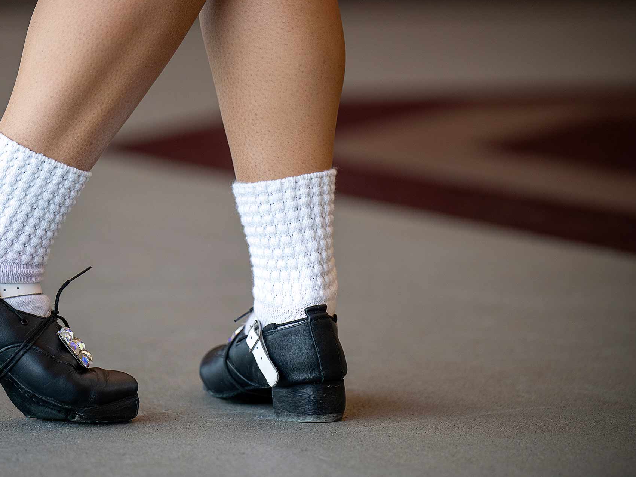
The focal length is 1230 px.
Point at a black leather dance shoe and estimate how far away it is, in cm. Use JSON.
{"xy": [2, 341], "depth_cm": 104.6}
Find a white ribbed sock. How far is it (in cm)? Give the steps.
Location: (11, 217)
Endpoints: (8, 301), (27, 148)
Span in pixels = √((27 - 8)² + (301 - 148)²) = 154 px
True span ≈ 13.1 cm
Depth = focal length × true span / span in pixels = 1230 × 13.1 / 154 = 104.6 cm
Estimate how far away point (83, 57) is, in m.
1.030
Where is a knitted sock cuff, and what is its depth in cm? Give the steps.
Location: (289, 243)
Endpoints: (288, 177), (293, 319)
Span in pixels = √((293 - 288)² + (319 - 177)²) = 142 px
True span ≈ 12.9 cm
Depth = focal length × true span / span in pixels = 1230 × 12.9 / 142 = 111.7 cm
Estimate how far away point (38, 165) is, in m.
1.035
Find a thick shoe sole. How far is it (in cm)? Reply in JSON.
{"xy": [27, 402], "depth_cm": 106.5}
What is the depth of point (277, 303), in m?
1.122
